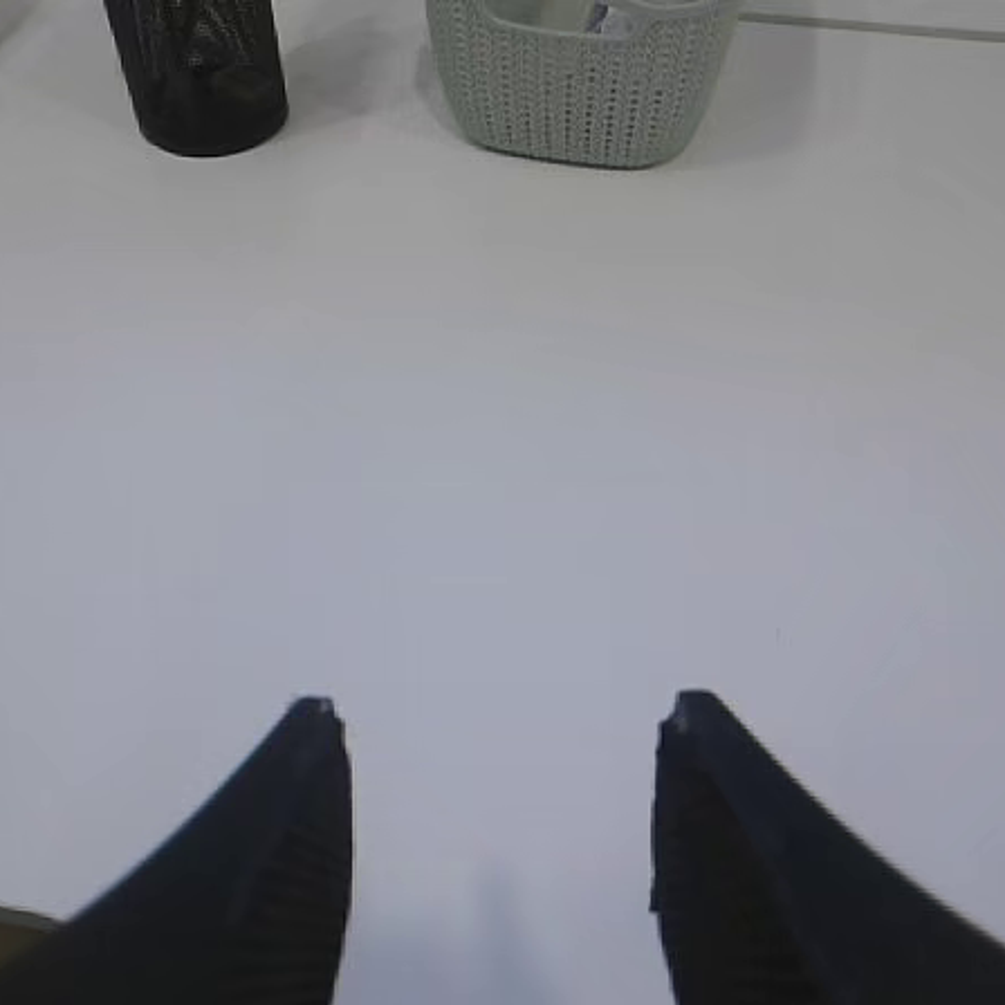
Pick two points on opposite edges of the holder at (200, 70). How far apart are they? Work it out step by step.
Real span: about 7.8 cm
Edge pixels: (126, 85), (279, 59)
Span in the image = sqrt((279 - 126)^2 + (85 - 59)^2) = 155 px
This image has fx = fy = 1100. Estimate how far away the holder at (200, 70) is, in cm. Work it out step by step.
Depth = focal length * real span / span in the image = 1100 * 7.8 / 155 = 55.4 cm
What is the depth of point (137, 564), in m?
0.41
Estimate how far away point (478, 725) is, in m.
0.37
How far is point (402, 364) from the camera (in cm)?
47.4
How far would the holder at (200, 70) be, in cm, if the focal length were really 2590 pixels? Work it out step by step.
Depth = focal length * real span / span in the image = 2590 * 7.8 / 155 = 130.3 cm
